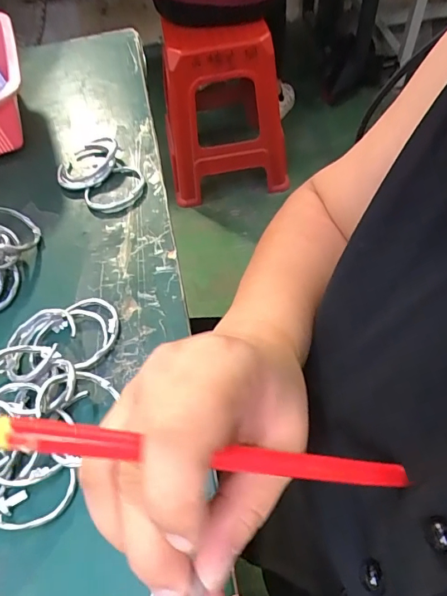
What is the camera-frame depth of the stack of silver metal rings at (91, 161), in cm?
48.3
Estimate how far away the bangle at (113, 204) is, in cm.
46.5
